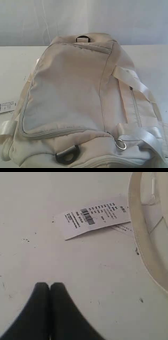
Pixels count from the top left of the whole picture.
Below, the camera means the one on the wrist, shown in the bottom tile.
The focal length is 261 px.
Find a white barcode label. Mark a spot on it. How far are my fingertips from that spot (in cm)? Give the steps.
Where the fingertips would meet: at (49, 301), depth ≈ 12.0 cm
White barcode label: at (92, 216), depth ≈ 35.2 cm
Forward = object depth − fingertip depth = 35.2 − 12.0 = 23.2 cm
Right of the fingertips ≈ 6.1 cm
Down from the fingertips ≈ -5.2 cm
Straight-line distance = √(forward² + right² + down²) = √(23.2² + 6.1² + (-5.2)²) = 24.5 cm
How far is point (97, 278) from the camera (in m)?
0.277
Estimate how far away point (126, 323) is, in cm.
23.9
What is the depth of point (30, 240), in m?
0.325
